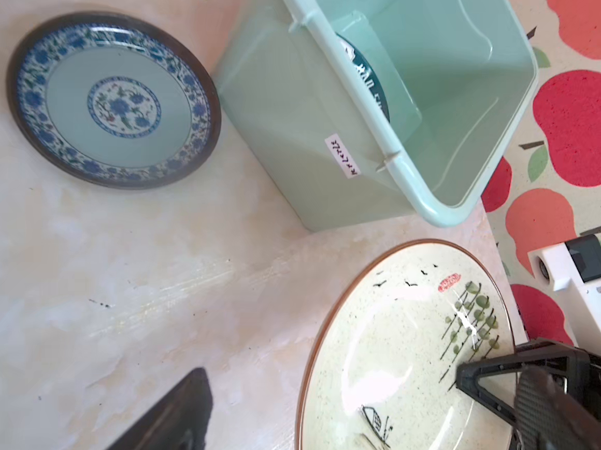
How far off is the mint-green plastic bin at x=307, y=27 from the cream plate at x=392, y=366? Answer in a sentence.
In the real scene, the cream plate at x=392, y=366 and the mint-green plastic bin at x=307, y=27 are separated by 218 millimetres, point to point.
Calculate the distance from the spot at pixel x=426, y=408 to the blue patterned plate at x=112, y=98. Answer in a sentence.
In the real scene, the spot at pixel x=426, y=408 and the blue patterned plate at x=112, y=98 are separated by 346 millimetres, point to point.
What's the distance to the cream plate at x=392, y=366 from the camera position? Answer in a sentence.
In camera coordinates, the cream plate at x=392, y=366 has a depth of 231 millimetres.
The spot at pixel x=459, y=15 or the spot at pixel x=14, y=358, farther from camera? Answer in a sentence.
Of the spot at pixel x=459, y=15 and the spot at pixel x=14, y=358, the camera is farther from the spot at pixel x=459, y=15.
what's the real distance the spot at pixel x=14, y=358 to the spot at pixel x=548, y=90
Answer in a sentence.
The segment joining the spot at pixel x=14, y=358 and the spot at pixel x=548, y=90 has a length of 725 millimetres.
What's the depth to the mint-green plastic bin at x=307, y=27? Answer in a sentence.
Along the camera's viewing axis, the mint-green plastic bin at x=307, y=27 is 224 millimetres out.
